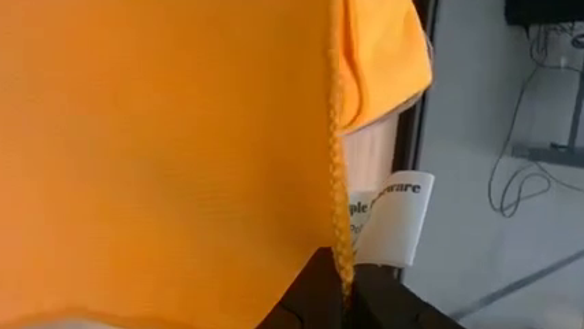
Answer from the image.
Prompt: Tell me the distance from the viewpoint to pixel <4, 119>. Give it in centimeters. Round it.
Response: Approx. 23 cm

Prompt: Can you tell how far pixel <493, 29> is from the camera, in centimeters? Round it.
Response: Approx. 209 cm

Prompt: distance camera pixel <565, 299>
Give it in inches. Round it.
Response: Approx. 132 in

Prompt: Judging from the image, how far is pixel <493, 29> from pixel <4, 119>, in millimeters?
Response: Approx. 2240 mm

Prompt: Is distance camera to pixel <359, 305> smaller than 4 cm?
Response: No

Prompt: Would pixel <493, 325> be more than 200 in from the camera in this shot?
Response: No

